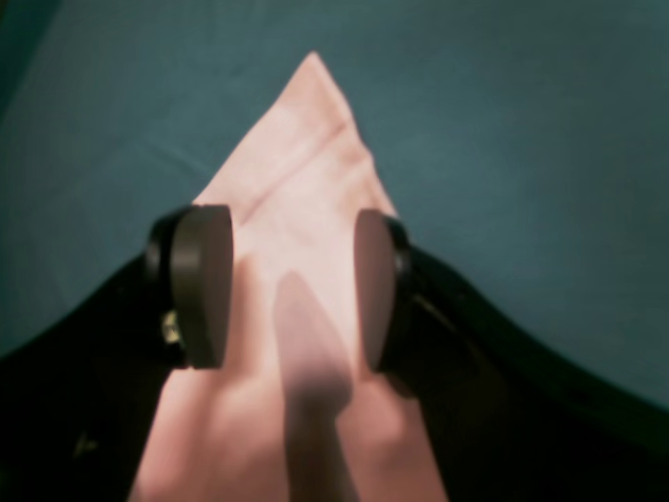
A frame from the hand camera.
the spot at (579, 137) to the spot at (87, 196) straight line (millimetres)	300
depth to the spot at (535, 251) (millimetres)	108
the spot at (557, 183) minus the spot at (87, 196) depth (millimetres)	-165
